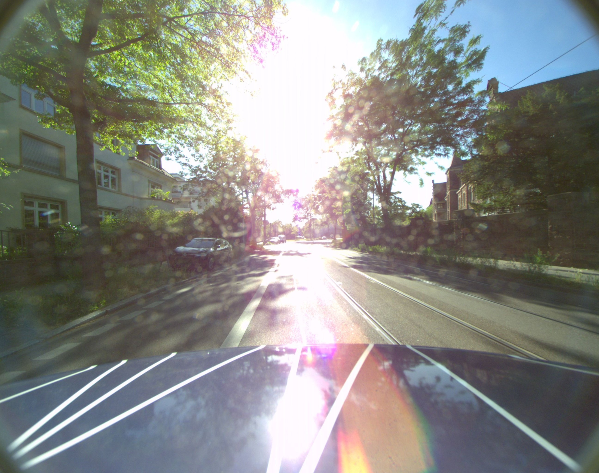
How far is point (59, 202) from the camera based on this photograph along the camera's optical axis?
1210cm

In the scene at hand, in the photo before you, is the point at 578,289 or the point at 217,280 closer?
the point at 578,289

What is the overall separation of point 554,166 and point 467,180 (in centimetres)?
467

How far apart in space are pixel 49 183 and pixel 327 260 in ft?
53.9

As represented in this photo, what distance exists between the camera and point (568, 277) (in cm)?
678

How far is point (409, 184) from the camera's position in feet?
61.4

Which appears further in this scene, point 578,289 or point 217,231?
point 217,231

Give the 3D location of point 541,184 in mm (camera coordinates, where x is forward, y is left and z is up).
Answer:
(13133, -15059, 3368)

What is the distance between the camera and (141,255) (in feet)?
37.9

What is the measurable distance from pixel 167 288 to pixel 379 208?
44829mm

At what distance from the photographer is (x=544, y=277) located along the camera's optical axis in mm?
6301

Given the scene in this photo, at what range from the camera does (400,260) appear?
12999 millimetres

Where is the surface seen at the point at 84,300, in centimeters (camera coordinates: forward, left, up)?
(491, 504, -145)

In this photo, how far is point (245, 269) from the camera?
37.5ft

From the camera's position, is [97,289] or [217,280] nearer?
[97,289]

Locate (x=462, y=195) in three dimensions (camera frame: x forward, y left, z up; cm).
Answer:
(4604, -3549, 948)

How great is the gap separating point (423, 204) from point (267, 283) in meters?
81.4

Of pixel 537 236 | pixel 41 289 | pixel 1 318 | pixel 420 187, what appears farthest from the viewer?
pixel 420 187

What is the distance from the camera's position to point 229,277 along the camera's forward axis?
367 inches

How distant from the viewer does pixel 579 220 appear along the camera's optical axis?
7.55 m

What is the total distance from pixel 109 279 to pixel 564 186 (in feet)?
83.4

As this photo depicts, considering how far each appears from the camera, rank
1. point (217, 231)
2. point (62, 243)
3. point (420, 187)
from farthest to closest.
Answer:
point (217, 231), point (420, 187), point (62, 243)

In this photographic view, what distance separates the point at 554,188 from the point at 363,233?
18796 millimetres
